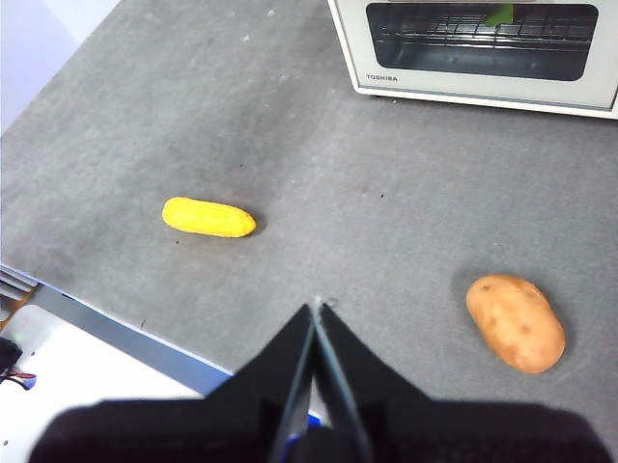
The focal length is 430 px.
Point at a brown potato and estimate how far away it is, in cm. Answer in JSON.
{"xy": [516, 321], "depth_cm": 35.9}
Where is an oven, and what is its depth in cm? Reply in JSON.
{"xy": [483, 48], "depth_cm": 51.3}
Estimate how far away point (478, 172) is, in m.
0.503
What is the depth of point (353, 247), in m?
0.503
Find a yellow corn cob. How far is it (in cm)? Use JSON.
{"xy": [209, 217], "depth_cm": 53.8}
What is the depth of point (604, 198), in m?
0.446
